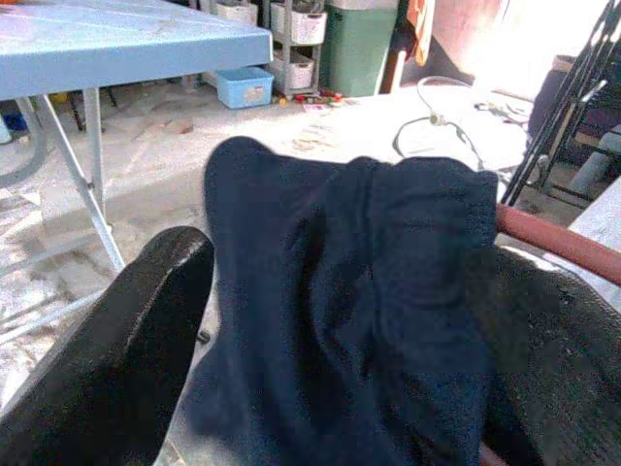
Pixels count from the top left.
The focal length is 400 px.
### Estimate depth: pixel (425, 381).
Roughly 11.2 centimetres.

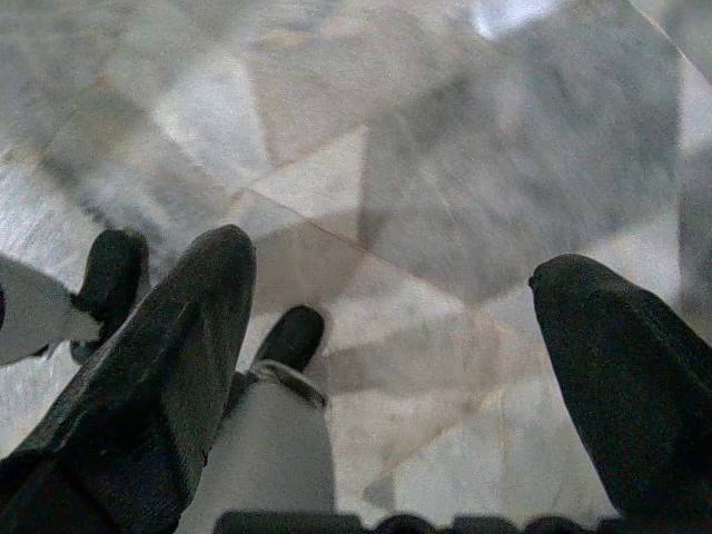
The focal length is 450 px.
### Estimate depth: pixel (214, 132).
Roughly 64.9 centimetres.

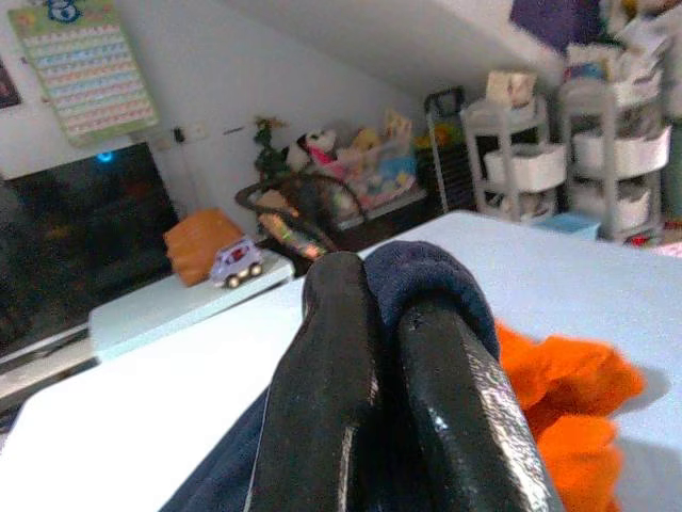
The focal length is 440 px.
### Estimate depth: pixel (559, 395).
Roughly 30.3 centimetres.

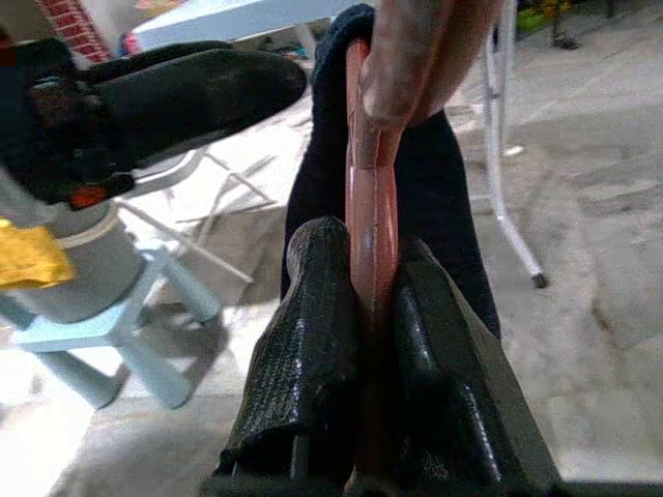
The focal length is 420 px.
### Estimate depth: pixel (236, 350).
Roughly 110.6 centimetres.

